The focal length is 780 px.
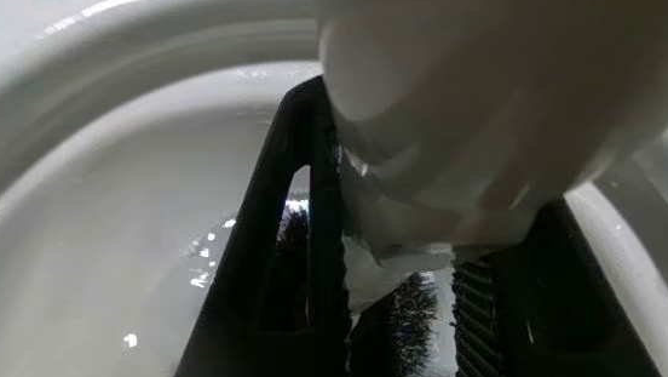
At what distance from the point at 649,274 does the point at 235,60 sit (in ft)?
0.53

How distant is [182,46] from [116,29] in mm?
26

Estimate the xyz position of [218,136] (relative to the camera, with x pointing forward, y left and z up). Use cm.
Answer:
(27.7, 4.2, 1.9)

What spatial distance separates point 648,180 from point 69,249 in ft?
0.64

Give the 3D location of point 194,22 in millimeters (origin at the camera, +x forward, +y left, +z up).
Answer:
(219, 40, 47)

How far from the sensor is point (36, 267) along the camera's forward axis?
0.884 ft

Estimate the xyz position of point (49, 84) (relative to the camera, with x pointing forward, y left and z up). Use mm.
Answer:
(214, 79, 29)

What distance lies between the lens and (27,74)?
205mm

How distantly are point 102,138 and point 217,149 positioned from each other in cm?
4.2

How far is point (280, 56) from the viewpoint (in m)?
0.25

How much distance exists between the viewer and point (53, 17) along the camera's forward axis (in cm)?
20.3

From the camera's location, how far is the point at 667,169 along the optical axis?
0.23 metres

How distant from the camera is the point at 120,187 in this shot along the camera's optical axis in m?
0.27

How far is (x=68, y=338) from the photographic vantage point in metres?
0.29

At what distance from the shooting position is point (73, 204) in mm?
265

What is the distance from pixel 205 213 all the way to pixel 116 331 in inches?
2.28

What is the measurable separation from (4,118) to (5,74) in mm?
15

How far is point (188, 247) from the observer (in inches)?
12.52
